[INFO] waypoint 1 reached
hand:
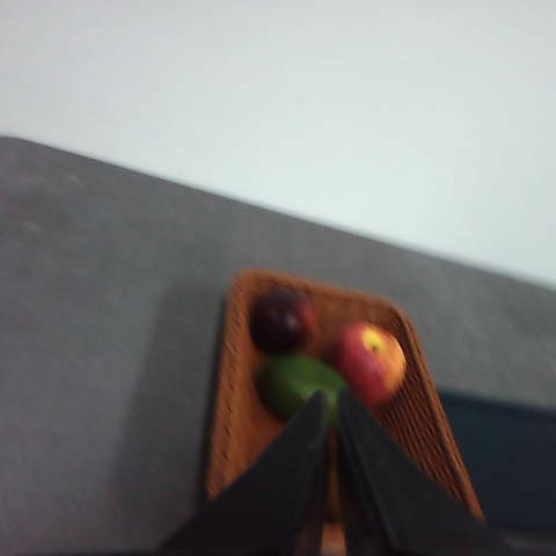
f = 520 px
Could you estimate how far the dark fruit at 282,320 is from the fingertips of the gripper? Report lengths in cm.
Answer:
36.8 centimetres
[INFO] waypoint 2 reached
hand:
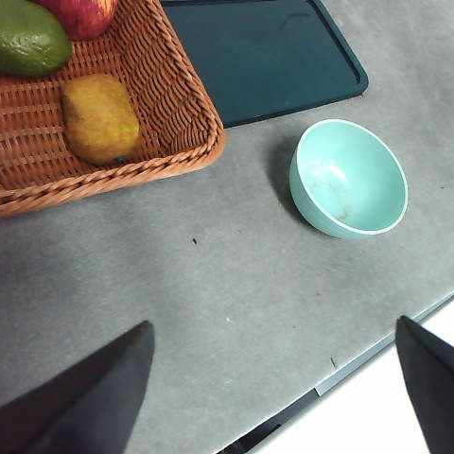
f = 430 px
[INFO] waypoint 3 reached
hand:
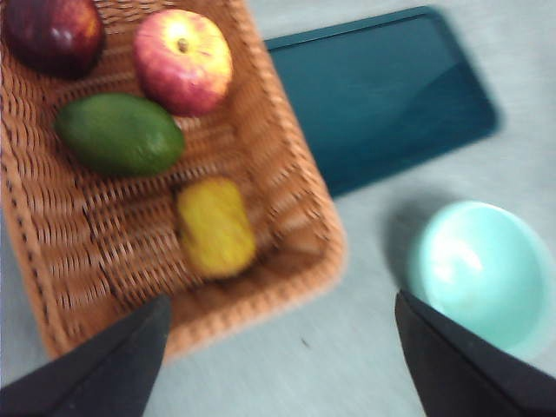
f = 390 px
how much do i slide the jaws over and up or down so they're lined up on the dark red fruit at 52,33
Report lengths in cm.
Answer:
left by 15.5 centimetres, up by 8.8 centimetres
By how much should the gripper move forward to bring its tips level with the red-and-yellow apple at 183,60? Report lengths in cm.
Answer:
18.0 centimetres
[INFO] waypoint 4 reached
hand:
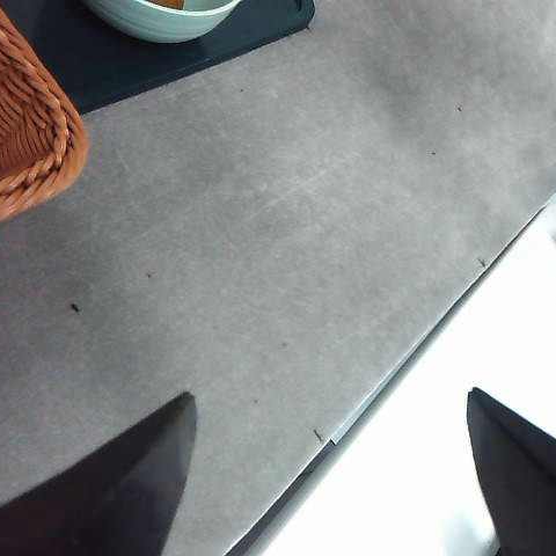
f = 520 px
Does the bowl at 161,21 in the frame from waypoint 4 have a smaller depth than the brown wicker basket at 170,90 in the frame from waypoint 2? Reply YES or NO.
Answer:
YES
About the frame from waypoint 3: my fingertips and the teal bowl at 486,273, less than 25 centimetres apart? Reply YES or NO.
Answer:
NO
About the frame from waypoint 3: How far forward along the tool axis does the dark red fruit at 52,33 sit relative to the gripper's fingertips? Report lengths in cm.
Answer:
18.1 centimetres
